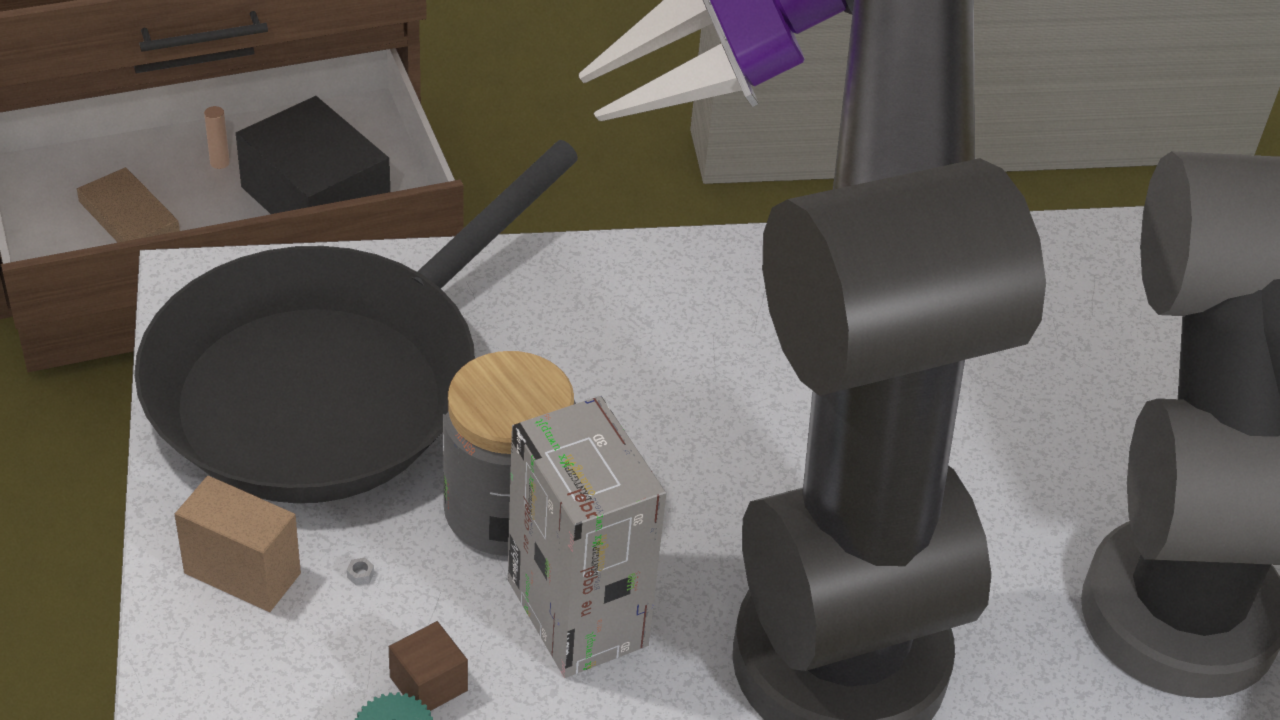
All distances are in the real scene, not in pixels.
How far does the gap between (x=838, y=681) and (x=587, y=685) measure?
0.16 meters

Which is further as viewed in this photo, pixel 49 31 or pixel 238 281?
pixel 49 31

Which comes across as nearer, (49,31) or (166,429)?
(166,429)

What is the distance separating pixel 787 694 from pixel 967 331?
30.7 centimetres

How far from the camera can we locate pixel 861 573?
116.7 cm

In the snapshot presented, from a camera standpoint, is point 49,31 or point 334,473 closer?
point 334,473

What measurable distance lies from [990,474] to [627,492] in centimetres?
35.7

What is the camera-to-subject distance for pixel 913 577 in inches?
46.42

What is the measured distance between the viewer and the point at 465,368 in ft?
4.28

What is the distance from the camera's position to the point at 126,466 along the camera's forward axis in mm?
2495

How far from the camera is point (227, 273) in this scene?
4.817ft

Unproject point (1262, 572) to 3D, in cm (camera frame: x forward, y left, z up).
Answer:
(126.6, -40.0, -13.7)

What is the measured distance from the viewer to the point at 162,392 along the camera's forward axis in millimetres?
1406

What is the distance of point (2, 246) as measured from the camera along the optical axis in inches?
90.33

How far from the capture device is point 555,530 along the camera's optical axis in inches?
47.49

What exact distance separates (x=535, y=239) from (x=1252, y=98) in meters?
1.75

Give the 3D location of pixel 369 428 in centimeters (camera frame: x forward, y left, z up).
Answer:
(141.8, 19.5, -4.9)
